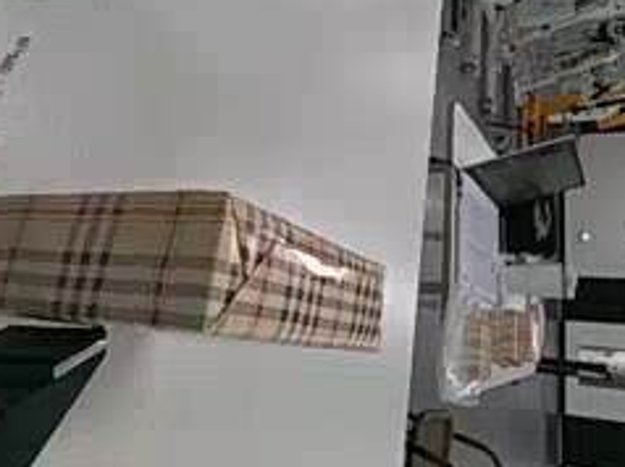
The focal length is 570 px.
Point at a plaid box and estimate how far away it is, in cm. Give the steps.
Pixel: (87, 258)
Edge pixels: (145, 325), (159, 192)
Apparent size = √((159 − 145)² + (325 − 192)²) = 134 px
Physical size ≈ 3.1 cm
Distance = focal length × physical size / apparent size = 570 × 3.1 / 134 = 13.2 cm
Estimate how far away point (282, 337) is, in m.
0.148
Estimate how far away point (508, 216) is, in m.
1.556
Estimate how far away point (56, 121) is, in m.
0.202
